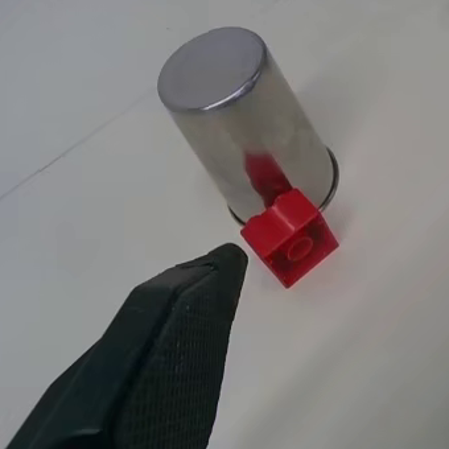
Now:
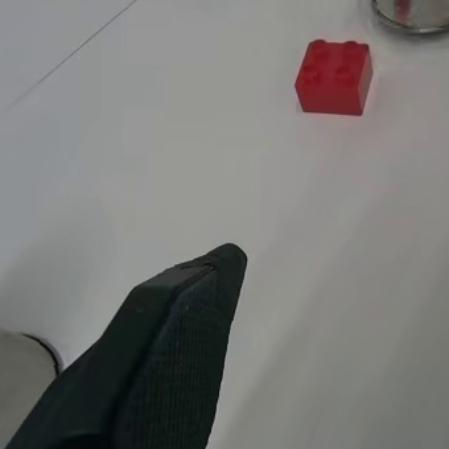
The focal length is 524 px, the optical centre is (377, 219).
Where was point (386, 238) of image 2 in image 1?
out of view
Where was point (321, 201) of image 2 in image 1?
out of view
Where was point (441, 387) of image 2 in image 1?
out of view
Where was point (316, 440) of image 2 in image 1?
out of view
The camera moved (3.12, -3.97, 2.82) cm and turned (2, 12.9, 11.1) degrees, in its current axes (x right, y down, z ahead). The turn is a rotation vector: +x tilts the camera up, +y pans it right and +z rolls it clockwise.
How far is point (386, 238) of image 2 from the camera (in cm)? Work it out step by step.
Match in image 1: out of view, so can't triangulate
Depth ≈ 22.4 cm
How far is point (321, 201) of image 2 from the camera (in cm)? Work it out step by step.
Match in image 1: out of view, so can't triangulate
Depth ≈ 23.8 cm
